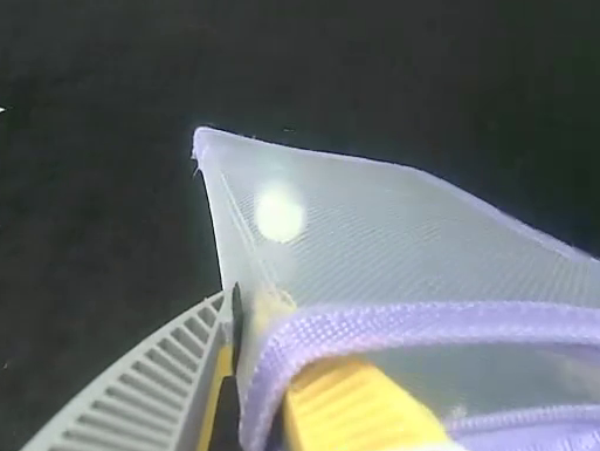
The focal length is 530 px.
distance from camera to the point at (111, 15) in millimetres?
Approx. 317 millimeters
Report the depth value at the point at (119, 391). [millimetres]
Approx. 94 millimeters
Checking: how far is the point at (322, 280) from my camera right now in millimetres?
Approx. 175 millimeters
Would you say the point at (90, 341) sits under 410 millimeters away from the camera? Yes or no?
Yes
What's the distance from my viewpoint to the point at (87, 298) in millimetres?
Approx. 301 millimeters
depth of the point at (96, 19)
[millimetres]
Approx. 316 millimeters
I want to know how far the point at (446, 143) is from the camera. [millimetres]
Approx. 329 millimeters
